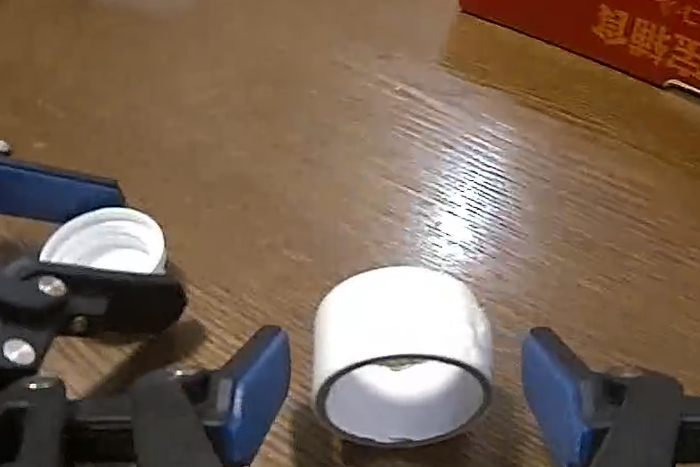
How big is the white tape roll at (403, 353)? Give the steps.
Actual size ≈ 3.6 cm
Edges: (312, 357), (492, 357)
Size in pixels = 492 - 312 = 180 px
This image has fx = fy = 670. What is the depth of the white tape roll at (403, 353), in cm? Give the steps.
Depth = focal length * actual size / size in pixels = 670 * 3.6 / 180 = 13.4 cm
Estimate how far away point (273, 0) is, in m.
0.38
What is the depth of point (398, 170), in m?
0.26
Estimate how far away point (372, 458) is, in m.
0.16
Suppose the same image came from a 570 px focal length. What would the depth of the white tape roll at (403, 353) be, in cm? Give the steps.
Depth = focal length * actual size / size in pixels = 570 * 3.6 / 180 = 11.4 cm
